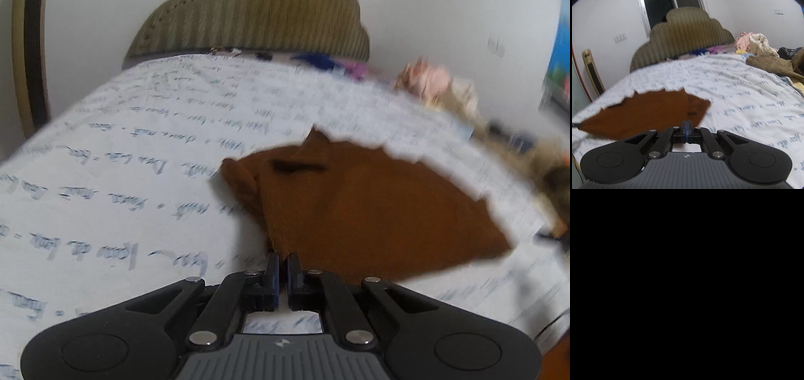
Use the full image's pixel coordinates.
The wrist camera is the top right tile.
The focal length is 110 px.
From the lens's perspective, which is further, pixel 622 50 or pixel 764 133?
pixel 622 50

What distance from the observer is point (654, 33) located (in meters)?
1.260

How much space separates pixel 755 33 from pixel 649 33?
1.940 m

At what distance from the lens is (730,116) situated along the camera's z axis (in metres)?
0.254

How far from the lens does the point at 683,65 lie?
72.8 cm

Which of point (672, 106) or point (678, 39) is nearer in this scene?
point (672, 106)

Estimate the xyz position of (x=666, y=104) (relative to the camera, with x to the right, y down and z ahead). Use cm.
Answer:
(-7.0, 2.4, 36.4)

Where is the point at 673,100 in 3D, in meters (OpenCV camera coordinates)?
(-0.048, 0.013, 0.374)

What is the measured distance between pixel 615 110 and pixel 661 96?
22.0cm

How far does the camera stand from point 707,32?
1.643 metres

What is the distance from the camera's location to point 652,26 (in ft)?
4.234

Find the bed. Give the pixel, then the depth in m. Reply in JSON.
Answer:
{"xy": [738, 94], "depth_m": 0.312}

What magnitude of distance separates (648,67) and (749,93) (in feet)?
2.800

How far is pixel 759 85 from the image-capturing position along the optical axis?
0.310 m

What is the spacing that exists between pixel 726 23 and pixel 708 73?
2044 millimetres

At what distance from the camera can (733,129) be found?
21.5 cm

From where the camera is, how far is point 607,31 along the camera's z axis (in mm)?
952

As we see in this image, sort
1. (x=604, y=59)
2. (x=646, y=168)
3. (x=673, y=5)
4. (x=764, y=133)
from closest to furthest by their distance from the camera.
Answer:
(x=646, y=168) → (x=764, y=133) → (x=604, y=59) → (x=673, y=5)
